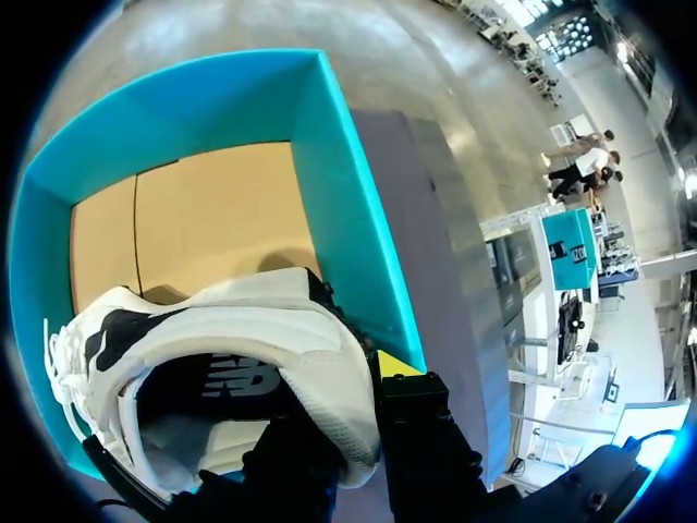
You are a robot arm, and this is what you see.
closest between the spot at 526,317 and the spot at 420,361	The spot at 420,361.
the spot at 339,88 distance from lens	13.2 centimetres.
the spot at 388,93 distance from viewpoint	142.7 centimetres.
depth of the box at 338,219	17.2 centimetres.
